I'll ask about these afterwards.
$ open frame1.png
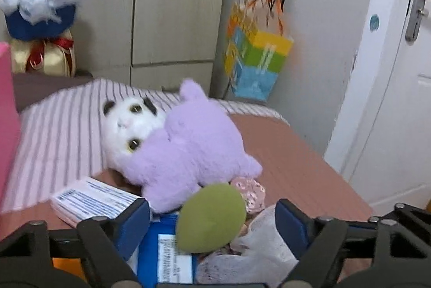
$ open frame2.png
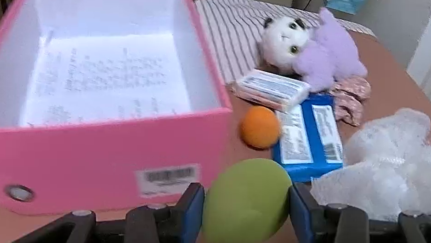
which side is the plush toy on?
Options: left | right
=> right
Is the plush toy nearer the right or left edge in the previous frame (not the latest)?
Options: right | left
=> left
